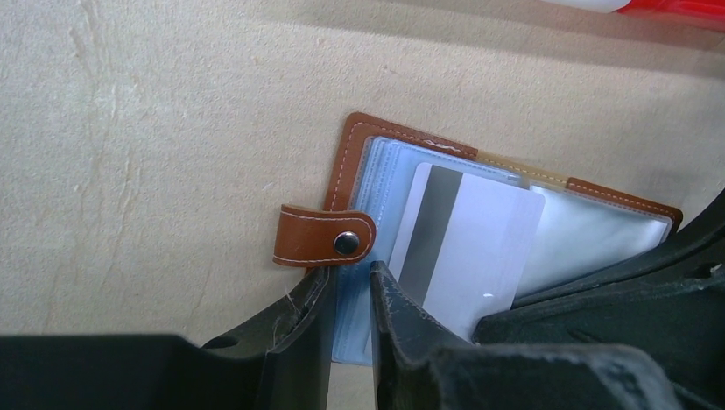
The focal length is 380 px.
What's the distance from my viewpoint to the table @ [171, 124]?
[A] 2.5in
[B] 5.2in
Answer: B
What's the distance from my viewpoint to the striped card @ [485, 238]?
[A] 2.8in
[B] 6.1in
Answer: B
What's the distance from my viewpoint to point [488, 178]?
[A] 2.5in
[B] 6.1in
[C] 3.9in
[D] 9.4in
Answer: B
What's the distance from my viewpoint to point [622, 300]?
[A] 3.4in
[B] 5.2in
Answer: B
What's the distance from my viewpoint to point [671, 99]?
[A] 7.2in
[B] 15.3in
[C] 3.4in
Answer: A
